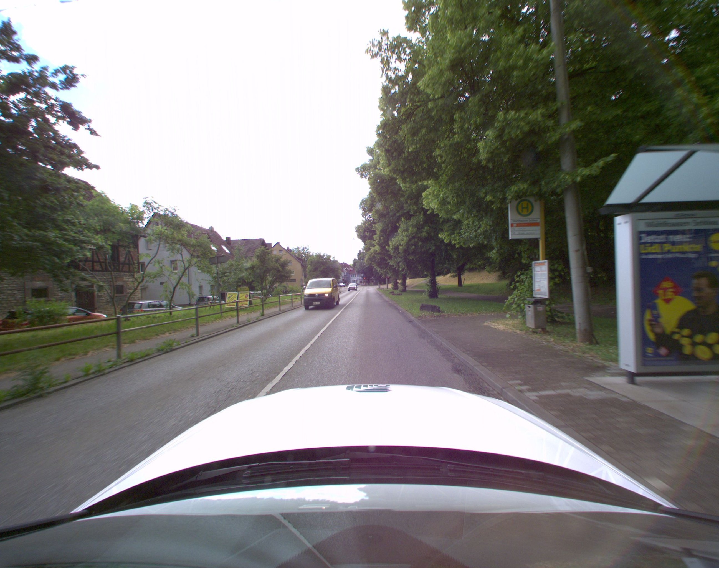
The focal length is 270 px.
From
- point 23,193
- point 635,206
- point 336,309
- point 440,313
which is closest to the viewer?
point 635,206

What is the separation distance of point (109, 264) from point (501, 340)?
13940mm

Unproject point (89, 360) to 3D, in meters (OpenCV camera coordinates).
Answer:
(-5.87, 1.64, 5.74)

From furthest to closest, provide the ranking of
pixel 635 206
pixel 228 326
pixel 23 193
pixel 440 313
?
1. pixel 440 313
2. pixel 228 326
3. pixel 23 193
4. pixel 635 206

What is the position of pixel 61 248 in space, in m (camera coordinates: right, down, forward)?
(-7.66, -0.83, 6.79)

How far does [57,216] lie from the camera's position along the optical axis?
7758 millimetres

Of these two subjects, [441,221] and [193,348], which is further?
[441,221]

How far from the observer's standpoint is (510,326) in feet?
24.8

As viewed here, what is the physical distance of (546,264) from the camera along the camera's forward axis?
7.84 metres

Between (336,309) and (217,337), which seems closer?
(217,337)

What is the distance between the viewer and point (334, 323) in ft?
34.2

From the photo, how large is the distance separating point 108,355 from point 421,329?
798cm

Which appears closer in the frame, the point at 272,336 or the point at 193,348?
the point at 193,348

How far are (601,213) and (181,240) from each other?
14038mm

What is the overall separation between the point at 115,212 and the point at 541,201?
47.2ft

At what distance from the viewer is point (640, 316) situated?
349 cm

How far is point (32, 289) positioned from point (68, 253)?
14.9 meters

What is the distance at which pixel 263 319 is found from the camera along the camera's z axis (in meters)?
12.3

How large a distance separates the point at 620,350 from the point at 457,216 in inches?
194

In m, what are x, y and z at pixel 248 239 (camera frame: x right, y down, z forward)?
(-20.74, -7.54, 48.03)

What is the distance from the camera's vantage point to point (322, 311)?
1514 centimetres

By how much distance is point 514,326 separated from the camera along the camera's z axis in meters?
7.59

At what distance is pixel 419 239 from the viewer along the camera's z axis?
55.7 ft
